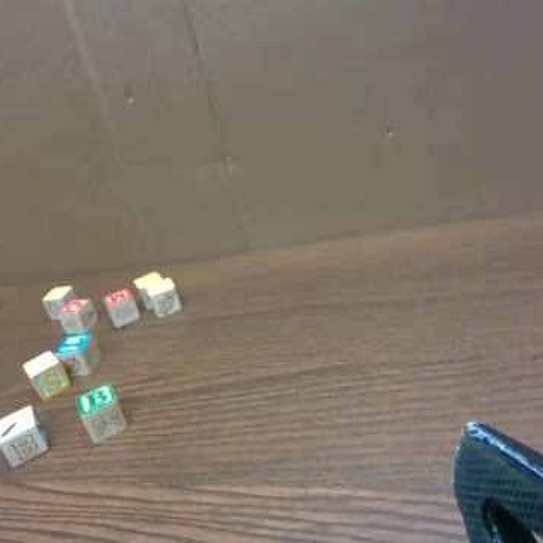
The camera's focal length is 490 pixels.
Operator: Which direction and how far sideways to align the fingertips with the cream hammer-marked cube at pixel x=44, y=368? [millimetres] Just the number. Positive means right.
Robot: -164
Operator: Would the cream hammer-marked cube at pixel x=44, y=368 remain out ahead of the end effector after it moves 400 mm forward? True or false?
Robot: false
